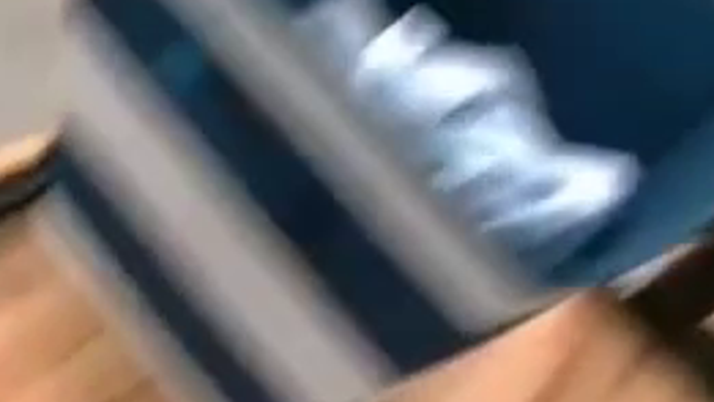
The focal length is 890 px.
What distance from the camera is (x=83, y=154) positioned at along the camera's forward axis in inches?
18.90

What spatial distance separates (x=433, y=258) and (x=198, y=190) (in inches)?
5.33

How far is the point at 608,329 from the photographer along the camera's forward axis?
747 mm

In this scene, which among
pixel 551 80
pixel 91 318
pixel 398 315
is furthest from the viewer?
pixel 551 80

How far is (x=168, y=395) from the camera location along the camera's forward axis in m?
0.508

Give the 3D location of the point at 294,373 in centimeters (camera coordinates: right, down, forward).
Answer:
(-3.2, 8.7, 44.2)

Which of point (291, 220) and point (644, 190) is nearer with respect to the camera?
point (291, 220)

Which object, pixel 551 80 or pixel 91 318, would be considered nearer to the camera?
pixel 91 318

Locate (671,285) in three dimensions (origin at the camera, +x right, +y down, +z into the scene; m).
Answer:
(0.270, 0.074, 0.761)

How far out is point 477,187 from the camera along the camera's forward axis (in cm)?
46.8

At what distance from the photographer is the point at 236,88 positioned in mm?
381

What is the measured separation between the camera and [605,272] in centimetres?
35.3

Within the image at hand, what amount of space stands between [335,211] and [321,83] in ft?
0.184

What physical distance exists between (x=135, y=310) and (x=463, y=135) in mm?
212

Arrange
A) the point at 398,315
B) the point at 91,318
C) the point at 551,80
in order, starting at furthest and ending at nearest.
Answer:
the point at 551,80
the point at 91,318
the point at 398,315

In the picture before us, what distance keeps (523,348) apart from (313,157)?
371mm

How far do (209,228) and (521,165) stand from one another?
6.98 inches

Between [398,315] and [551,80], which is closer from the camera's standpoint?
[398,315]

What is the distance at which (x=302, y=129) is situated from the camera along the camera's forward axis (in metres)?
0.367

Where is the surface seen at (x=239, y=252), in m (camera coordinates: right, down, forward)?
(-0.057, 0.026, 0.430)

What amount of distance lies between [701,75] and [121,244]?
0.406m

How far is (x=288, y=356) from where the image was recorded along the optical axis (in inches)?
17.29

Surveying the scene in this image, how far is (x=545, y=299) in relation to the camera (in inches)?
13.26
